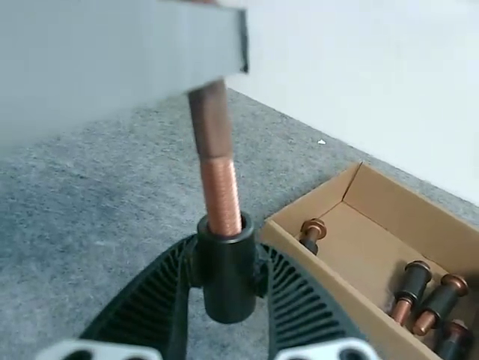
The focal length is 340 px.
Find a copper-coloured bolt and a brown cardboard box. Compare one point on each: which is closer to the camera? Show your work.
Copper-coloured bolt: at (313, 229), depth ≈ 29.4 cm
Brown cardboard box: at (383, 226), depth ≈ 33.8 cm
Compare the depths: 29.4 < 33.8
Answer: copper-coloured bolt
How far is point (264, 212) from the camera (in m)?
0.323
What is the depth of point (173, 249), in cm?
11.3
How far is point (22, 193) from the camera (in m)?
0.277
